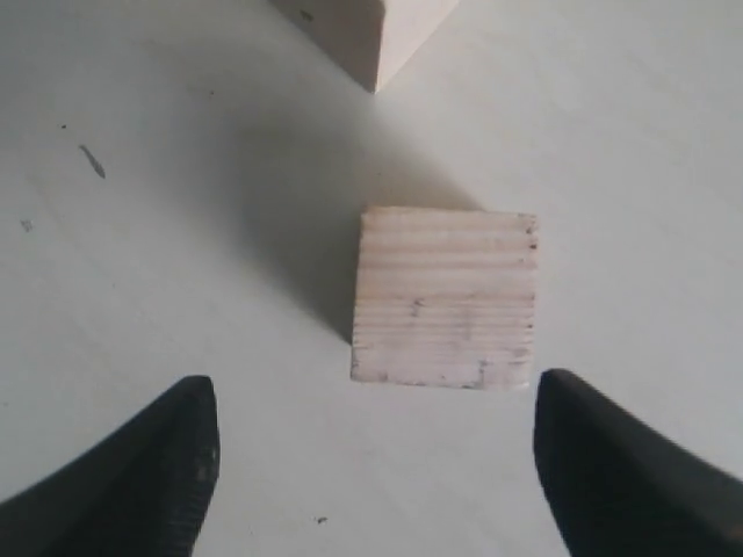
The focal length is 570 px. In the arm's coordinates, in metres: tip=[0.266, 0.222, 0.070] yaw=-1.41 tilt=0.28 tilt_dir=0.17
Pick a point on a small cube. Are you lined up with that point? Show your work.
Small cube: pixel (447, 289)
Spot straight below the gripper: (373, 364)
Offset right in the picture ~ 0.021 m
Offset up in the picture ~ 0.021 m
Picture right, in the arm's axes = (cos(yaw), sin(yaw)) = (cos(-1.41), sin(-1.41)) = (0.160, -0.987)
Picture up, in the arm's axes = (-sin(yaw), cos(yaw)) = (0.987, 0.160)
Move = offset right * picture right + offset up * picture up = 0.021 * (0.160, -0.987) + 0.021 * (0.987, 0.160) = (0.024, -0.017) m
New position = tip + move = (0.266, 0.222) + (0.024, -0.017) = (0.290, 0.205) m
Distance to move = sqrt(0.024**2 + (-0.017)**2) = 0.029 m
Lined up (within 0.02 m)? 0.029 >= 0.02, so no
